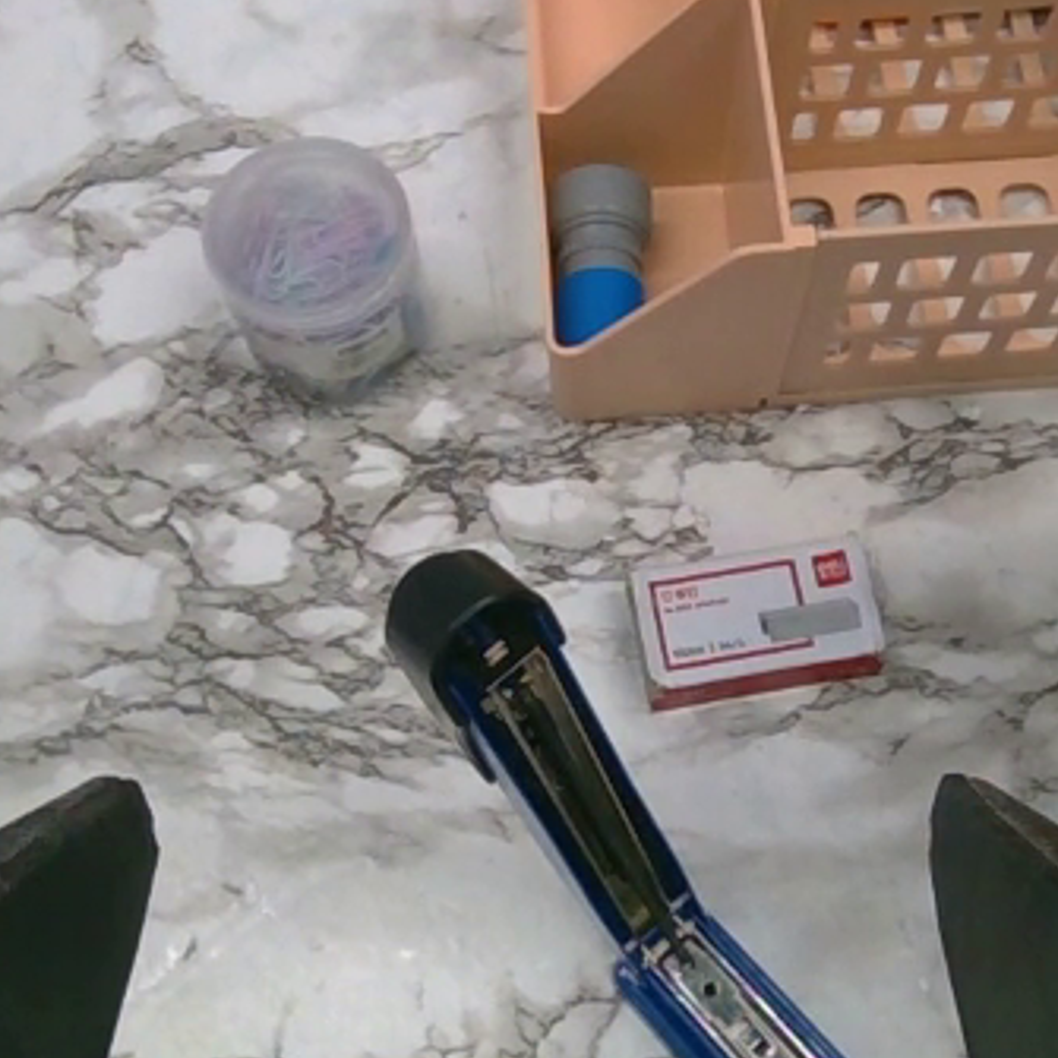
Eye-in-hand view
Longest side of the small red-and-white cardboard box — how long? Tell me briefly. About 6.7 cm.
Looking at the small red-and-white cardboard box, how wide is it? Tell me briefly. Something like 4.0 cm.
camera to the peach perforated plastic organiser distance pls
Tell me briefly. Somewhere near 44.4 cm.
